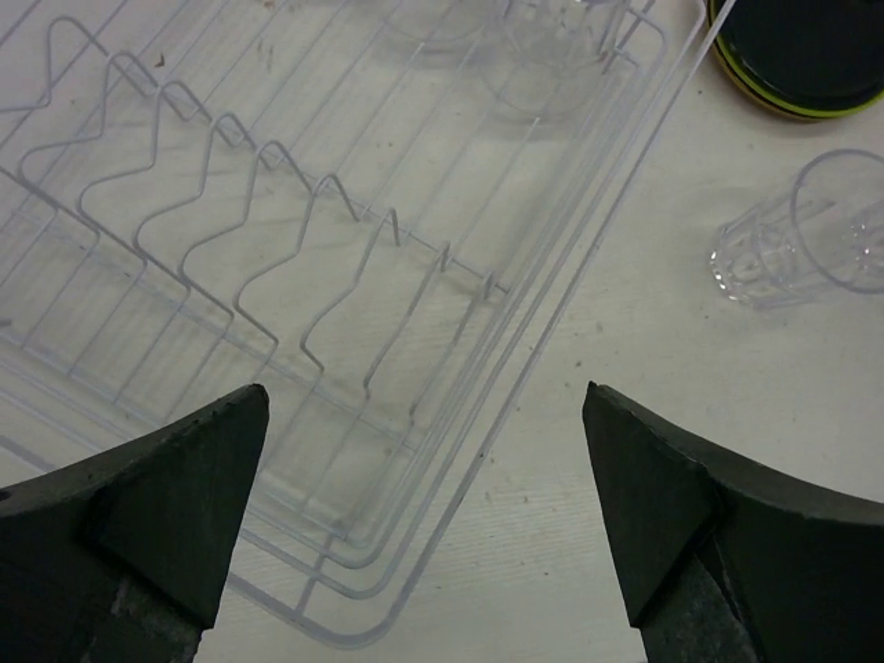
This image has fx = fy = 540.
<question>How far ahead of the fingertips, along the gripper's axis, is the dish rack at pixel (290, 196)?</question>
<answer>21.7 centimetres</answer>
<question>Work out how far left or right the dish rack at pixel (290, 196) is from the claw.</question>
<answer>9.3 centimetres left</answer>
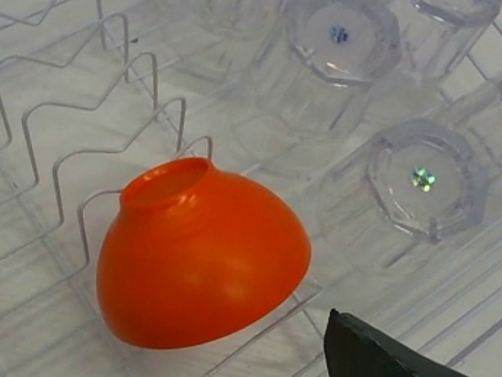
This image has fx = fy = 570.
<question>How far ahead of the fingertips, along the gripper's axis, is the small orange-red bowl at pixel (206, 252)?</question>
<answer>8.8 centimetres</answer>
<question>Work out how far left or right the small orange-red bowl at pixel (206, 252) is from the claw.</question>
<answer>1.8 centimetres right</answer>
